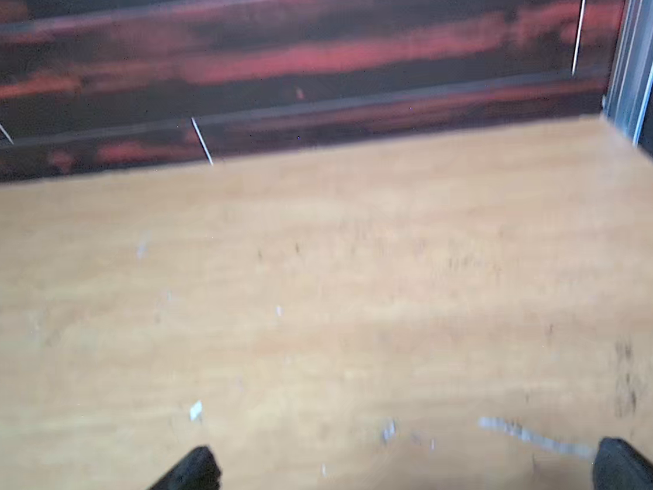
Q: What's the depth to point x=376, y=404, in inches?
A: Close to 8.3 in.
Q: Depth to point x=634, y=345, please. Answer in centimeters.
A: 19.4 cm from the camera.
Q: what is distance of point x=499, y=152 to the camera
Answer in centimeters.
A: 39.7 cm from the camera.
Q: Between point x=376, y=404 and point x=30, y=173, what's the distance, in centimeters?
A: approx 59.0 cm
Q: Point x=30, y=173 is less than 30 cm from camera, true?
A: no
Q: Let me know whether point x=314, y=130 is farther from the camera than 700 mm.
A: no
